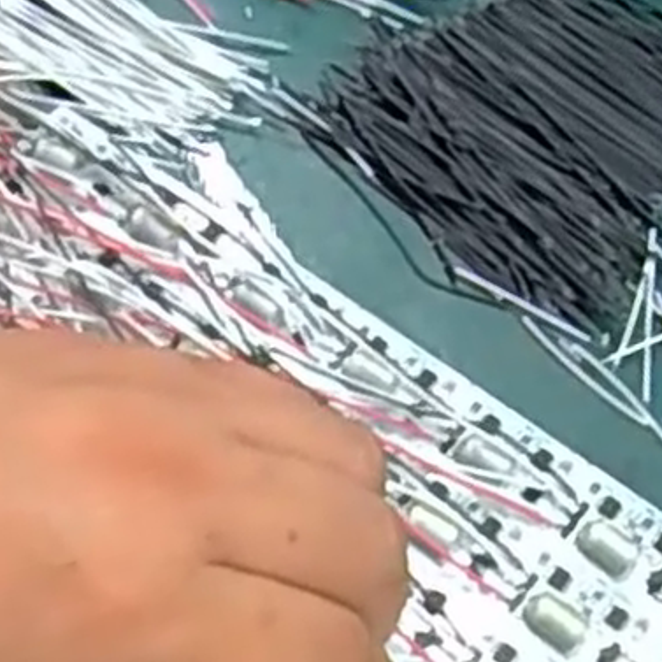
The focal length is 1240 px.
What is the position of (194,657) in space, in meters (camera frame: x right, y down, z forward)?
(-0.022, 0.052, 0.198)

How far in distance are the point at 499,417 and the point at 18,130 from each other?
0.150m

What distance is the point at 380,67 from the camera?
0.358 metres

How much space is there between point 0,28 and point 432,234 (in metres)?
0.141

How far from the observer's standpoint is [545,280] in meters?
0.324

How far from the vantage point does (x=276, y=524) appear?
214 mm

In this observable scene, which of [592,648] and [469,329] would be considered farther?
[469,329]

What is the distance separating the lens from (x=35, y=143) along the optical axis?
33.4 centimetres

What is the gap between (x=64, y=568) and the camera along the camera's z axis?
0.640 feet

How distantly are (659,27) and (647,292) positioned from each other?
3.80 inches

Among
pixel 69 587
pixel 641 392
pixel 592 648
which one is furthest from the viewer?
pixel 641 392

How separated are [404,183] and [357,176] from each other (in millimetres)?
15

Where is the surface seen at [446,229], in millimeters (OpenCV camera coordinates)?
(31, -28, 333)

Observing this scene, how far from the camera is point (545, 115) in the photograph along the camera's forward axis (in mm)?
350

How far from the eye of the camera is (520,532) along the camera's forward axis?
11.44 inches

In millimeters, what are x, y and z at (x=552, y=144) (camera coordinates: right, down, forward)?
(62, -52, 345)

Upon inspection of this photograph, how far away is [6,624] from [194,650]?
2.9 centimetres

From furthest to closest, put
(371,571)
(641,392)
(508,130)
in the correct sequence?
(508,130) → (641,392) → (371,571)

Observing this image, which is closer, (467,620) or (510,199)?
(467,620)

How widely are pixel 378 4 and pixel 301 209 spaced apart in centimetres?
7.7

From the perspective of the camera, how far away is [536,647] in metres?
0.277

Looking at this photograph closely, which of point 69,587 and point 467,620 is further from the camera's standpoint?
point 467,620

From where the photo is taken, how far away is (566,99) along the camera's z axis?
0.353m
